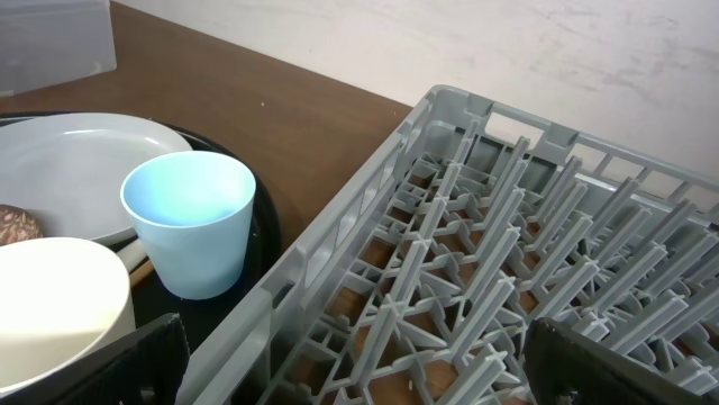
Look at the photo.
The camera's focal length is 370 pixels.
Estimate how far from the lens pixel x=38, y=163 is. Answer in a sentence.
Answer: That's 33.5 centimeters.
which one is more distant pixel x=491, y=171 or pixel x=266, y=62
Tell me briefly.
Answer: Probably pixel x=266, y=62.
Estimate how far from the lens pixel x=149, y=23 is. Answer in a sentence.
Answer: I'd estimate 69.4 centimeters.
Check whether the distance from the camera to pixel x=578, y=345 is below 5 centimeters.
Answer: No
